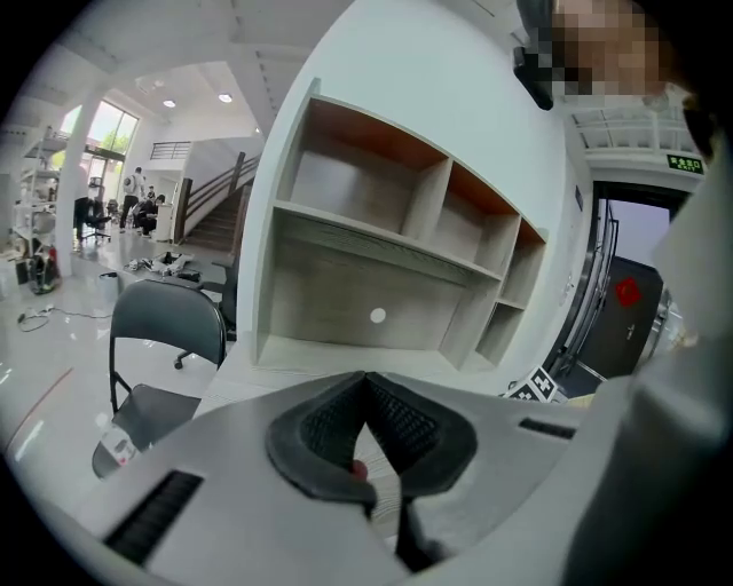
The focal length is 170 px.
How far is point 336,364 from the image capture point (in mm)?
422

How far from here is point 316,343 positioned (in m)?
0.48

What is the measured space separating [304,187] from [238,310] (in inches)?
14.13

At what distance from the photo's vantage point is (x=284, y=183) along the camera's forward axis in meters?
0.27

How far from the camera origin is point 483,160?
1.453 ft

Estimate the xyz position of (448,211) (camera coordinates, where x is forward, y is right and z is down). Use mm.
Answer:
(472, 253, -244)

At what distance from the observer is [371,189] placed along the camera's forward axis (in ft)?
1.32

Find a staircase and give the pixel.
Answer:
(211, 206)

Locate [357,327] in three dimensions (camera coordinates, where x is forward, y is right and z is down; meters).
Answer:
(0.517, -0.023, 0.114)

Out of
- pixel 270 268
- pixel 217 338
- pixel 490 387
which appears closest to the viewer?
pixel 270 268

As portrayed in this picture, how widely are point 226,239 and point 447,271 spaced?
407.3 centimetres

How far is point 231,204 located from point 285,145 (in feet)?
15.17

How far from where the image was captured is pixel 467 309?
547 millimetres

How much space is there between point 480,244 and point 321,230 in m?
0.53

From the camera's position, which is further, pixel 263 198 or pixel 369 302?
pixel 369 302

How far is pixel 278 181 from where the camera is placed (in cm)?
23.6

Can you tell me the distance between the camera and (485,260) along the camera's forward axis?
1.671 feet

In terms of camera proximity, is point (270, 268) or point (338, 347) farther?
point (338, 347)
